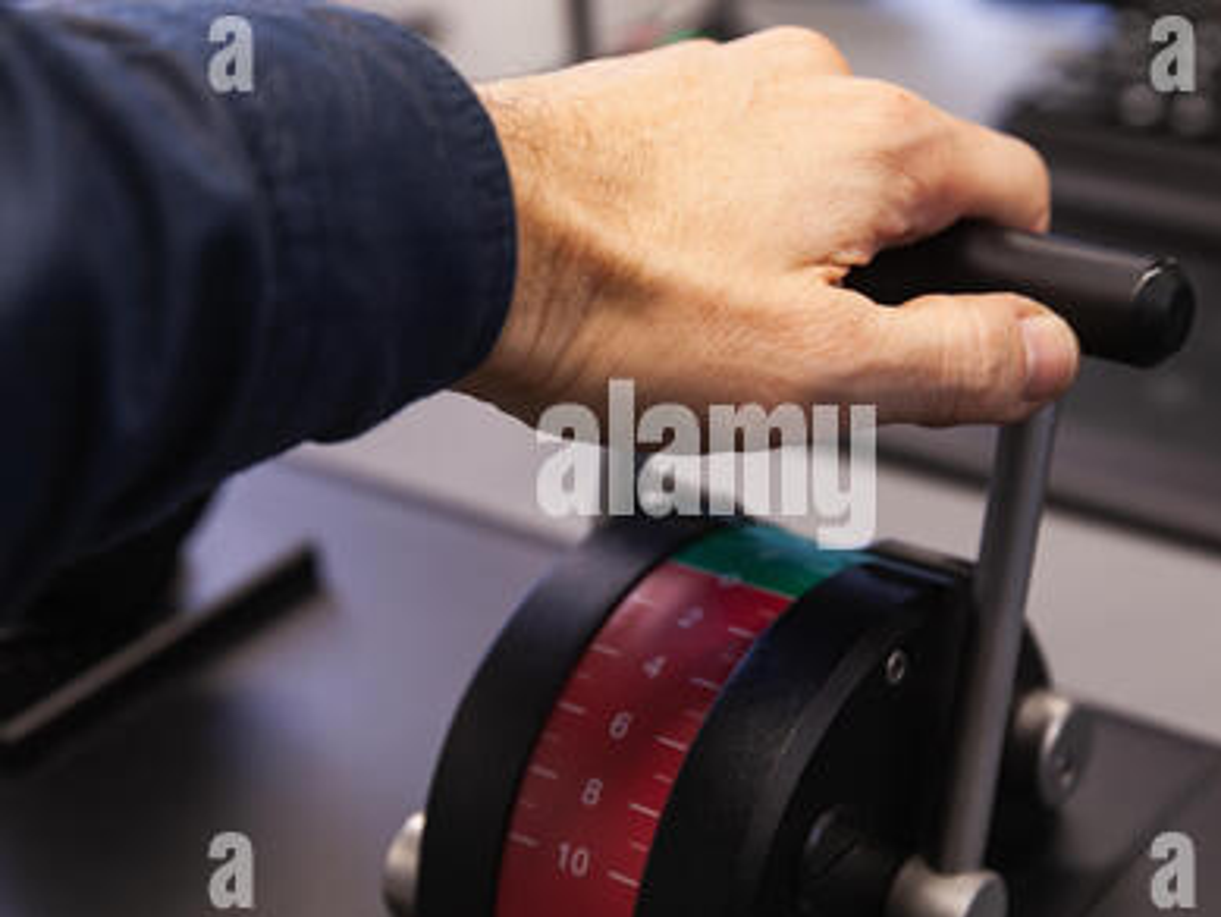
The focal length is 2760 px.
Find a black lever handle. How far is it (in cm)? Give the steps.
Position in the image: (1053, 277)
Edge pixels: (855, 271), (1194, 312)
Span in the image = √((1194 - 855)² + (312 - 271)²) = 341 px
Actual span ≈ 7.4 cm
Distance = focal length × actual span / span in the image = 2760 × 7.4 / 341 = 59.9 cm
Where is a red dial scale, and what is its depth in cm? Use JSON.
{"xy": [638, 730], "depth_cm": 62.2}
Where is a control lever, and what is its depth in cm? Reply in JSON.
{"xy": [1012, 522], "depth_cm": 61.6}
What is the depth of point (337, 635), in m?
0.80
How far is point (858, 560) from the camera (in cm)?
64.9
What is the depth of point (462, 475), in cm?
89.2
